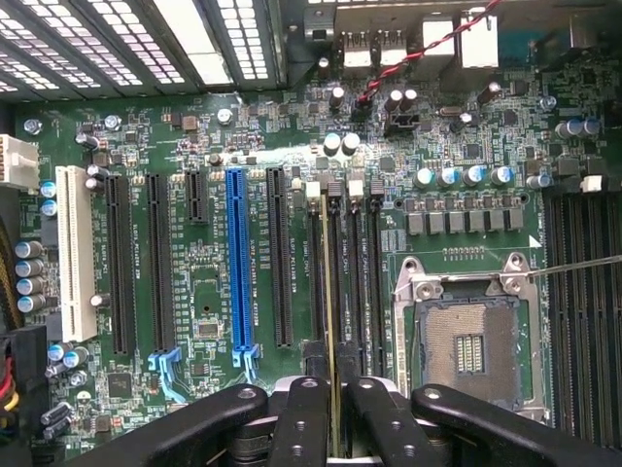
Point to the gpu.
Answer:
(328,293)

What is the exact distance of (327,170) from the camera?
200 mm

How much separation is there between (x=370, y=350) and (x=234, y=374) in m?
0.072

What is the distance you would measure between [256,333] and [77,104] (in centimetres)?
15.2

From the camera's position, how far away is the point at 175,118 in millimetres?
199

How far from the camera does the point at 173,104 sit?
0.200 meters

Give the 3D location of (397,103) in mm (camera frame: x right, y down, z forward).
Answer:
(44, -68, 192)

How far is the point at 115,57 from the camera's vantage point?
160mm

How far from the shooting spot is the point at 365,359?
0.645 ft

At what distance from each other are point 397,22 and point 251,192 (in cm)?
10.7

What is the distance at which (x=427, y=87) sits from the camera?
0.202m

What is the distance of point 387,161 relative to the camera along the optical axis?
0.200 m

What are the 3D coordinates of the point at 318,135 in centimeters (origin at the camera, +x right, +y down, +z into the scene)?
(0.4, -5.4, 20.1)

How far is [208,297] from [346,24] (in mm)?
149

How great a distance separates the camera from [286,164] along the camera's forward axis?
0.200m

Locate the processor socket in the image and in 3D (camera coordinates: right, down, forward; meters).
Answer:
[466, 341], at (0.082, 0.053, 0.198)
